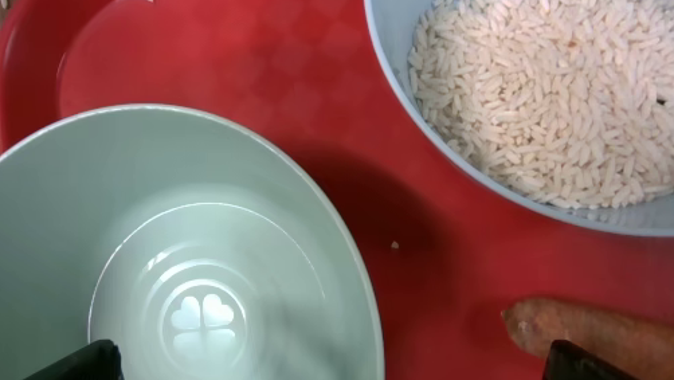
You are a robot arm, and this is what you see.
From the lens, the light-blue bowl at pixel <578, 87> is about 4.8 inches away.
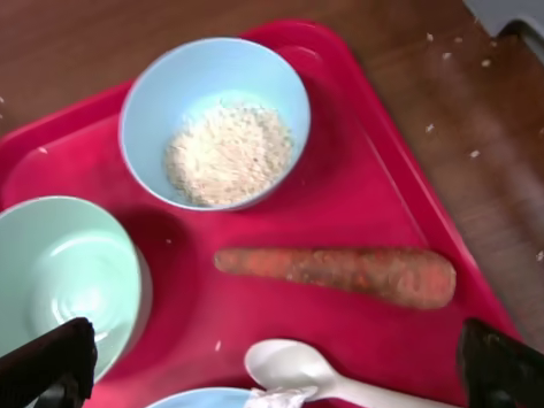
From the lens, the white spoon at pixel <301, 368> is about 8.8 inches away.
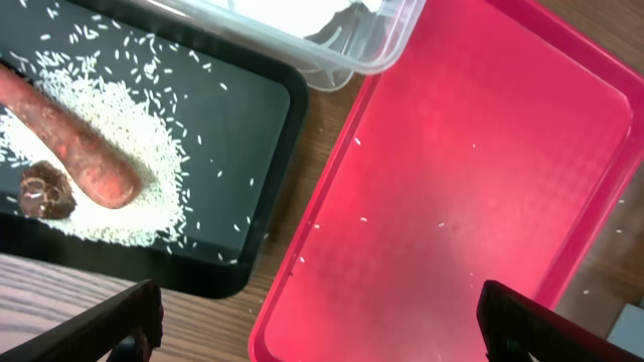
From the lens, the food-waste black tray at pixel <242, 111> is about 10.4 inches away.
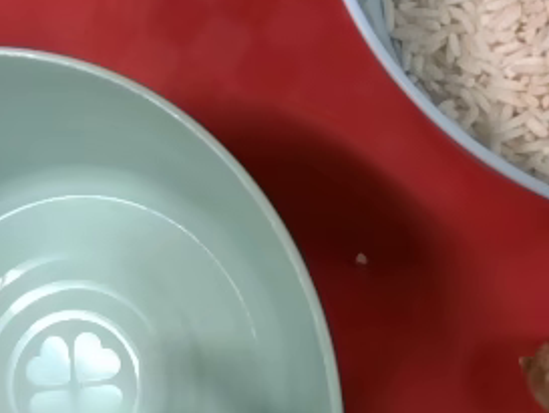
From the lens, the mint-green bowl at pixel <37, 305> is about 5.7 inches away.
